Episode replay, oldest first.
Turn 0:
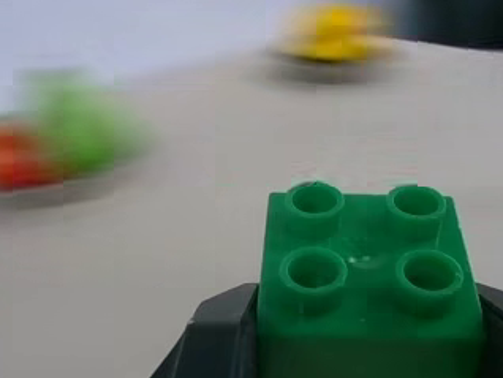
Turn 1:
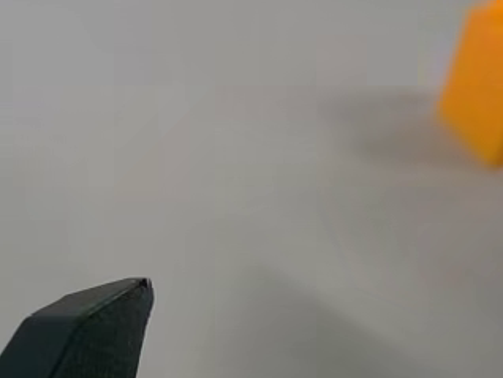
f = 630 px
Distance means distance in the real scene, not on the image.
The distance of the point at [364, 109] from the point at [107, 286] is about 13 cm.
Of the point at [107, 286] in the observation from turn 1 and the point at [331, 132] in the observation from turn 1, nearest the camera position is the point at [107, 286] in the observation from turn 1.
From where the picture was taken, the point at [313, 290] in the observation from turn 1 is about 15 cm away.
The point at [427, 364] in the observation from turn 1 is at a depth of 13 cm.
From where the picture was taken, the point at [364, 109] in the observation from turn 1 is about 21 cm away.
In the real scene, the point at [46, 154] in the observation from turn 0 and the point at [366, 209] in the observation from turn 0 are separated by 46 cm, point to point.
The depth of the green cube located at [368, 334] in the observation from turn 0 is 8 cm.
